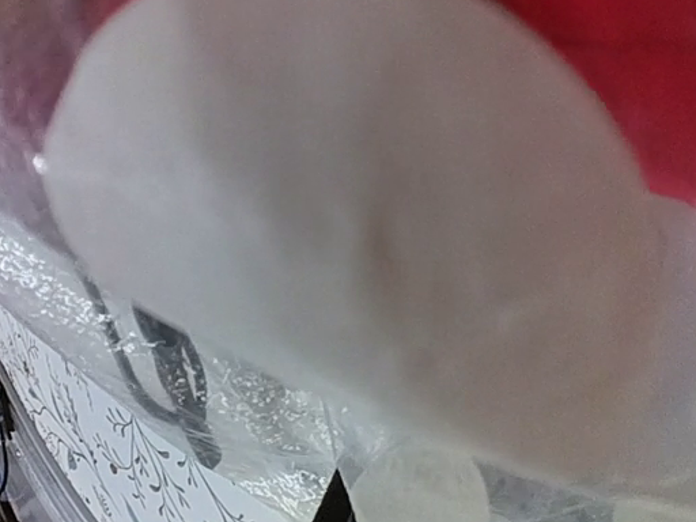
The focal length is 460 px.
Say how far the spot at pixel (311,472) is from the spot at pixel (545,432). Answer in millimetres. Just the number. 66
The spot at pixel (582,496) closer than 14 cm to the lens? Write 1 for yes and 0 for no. 1
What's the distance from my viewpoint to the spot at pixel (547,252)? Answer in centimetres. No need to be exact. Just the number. 8
